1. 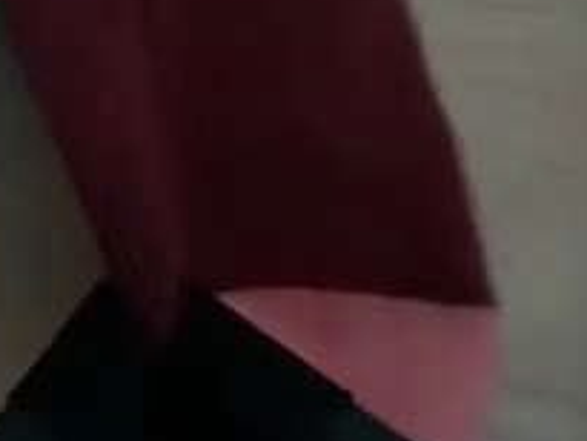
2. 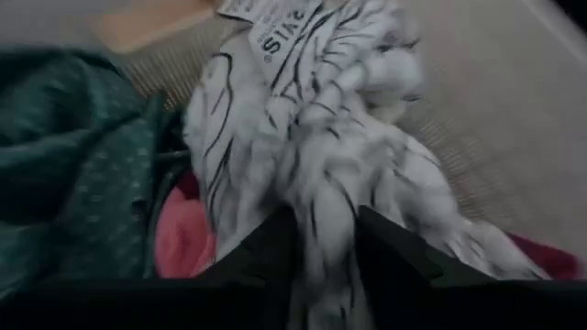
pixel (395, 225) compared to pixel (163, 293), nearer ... Pixel (163, 293).
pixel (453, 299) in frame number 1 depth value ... 13.7 cm.
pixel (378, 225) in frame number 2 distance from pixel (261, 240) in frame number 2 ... 3.5 cm.
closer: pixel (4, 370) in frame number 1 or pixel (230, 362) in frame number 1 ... Pixel (230, 362) in frame number 1.
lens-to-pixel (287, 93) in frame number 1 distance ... 12.8 cm.
